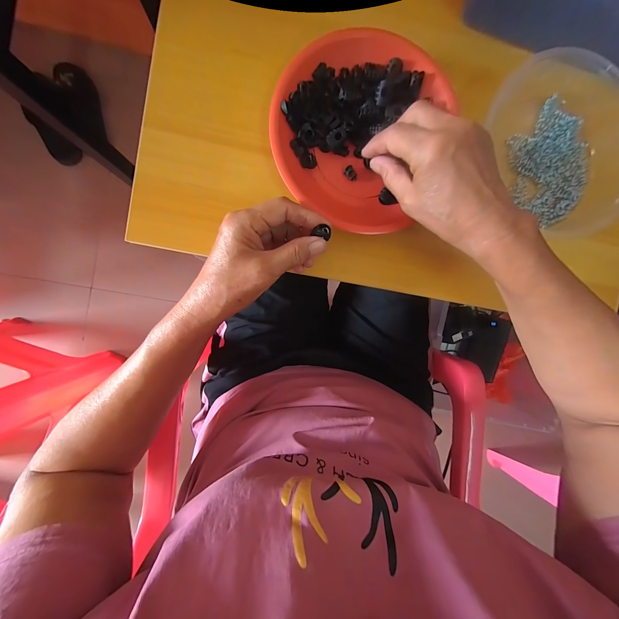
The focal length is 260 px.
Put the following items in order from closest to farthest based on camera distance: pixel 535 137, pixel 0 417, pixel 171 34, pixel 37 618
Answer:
pixel 37 618 < pixel 171 34 < pixel 535 137 < pixel 0 417

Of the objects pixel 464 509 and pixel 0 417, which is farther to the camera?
pixel 0 417

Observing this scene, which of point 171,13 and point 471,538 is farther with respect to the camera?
point 171,13

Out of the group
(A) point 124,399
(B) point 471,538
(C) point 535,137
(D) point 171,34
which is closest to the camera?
(B) point 471,538

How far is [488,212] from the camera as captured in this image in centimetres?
19.9

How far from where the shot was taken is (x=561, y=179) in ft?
1.02

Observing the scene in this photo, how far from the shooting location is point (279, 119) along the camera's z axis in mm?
255

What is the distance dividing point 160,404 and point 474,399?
395mm

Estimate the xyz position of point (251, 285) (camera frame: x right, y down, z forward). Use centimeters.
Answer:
(-4.8, -2.0, 21.3)

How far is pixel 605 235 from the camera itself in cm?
35.4

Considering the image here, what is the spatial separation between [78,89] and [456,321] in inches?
45.19

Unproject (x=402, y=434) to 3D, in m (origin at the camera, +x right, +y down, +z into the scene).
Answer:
(0.105, 0.141, 0.293)

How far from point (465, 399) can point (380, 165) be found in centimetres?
32.6

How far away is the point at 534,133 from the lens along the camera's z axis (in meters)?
0.31

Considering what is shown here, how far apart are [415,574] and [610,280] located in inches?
17.17

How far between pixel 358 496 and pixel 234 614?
0.09 meters

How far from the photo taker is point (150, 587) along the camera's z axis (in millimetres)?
133

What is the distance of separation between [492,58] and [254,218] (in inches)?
13.26

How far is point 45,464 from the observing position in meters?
0.23

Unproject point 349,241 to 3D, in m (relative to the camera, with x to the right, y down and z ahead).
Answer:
(0.046, -0.077, 0.294)

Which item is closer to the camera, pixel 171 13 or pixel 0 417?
pixel 171 13

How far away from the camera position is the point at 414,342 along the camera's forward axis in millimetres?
410

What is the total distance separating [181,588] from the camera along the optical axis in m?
0.14
